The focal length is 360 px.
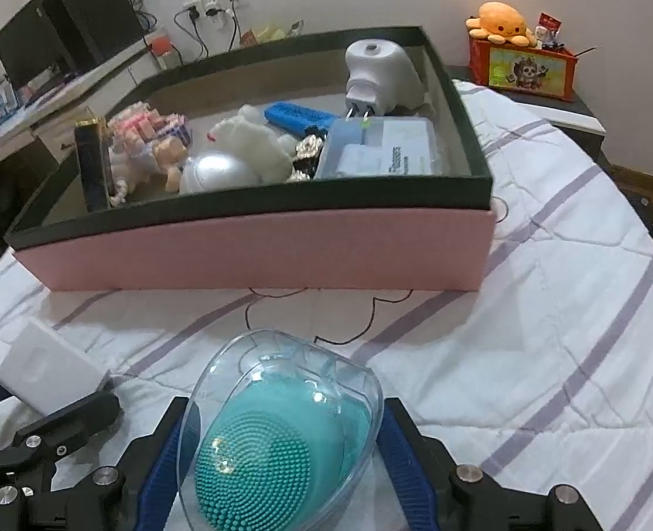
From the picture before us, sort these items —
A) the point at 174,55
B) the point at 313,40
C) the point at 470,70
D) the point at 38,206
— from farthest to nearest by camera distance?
the point at 174,55, the point at 470,70, the point at 313,40, the point at 38,206

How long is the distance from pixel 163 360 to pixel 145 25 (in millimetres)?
1483

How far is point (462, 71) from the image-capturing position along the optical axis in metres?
1.037

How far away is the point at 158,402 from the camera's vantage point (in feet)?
0.465

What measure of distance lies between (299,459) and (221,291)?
0.111 m

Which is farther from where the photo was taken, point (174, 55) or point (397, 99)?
point (174, 55)

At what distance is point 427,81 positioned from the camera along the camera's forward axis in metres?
0.266

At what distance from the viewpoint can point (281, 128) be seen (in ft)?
0.882

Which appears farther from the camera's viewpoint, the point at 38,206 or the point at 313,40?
the point at 313,40

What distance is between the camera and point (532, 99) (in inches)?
34.50

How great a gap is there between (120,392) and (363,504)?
12.5cm

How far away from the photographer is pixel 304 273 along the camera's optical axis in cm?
16.1

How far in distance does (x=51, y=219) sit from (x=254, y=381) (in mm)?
227

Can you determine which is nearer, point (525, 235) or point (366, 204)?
point (366, 204)

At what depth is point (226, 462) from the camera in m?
0.083

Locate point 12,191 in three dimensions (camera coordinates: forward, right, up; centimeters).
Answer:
(134.1, -161.3, 46.9)

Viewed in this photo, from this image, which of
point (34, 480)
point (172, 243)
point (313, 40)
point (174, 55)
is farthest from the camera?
point (174, 55)

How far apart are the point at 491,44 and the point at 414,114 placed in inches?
34.96

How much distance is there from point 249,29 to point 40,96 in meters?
0.925

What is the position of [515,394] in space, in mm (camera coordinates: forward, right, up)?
(117, 73, -46)

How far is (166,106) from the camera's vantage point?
33.4cm

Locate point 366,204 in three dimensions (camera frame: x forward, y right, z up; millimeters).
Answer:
(128, 14, 22)

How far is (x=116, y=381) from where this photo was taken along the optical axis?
0.152 m
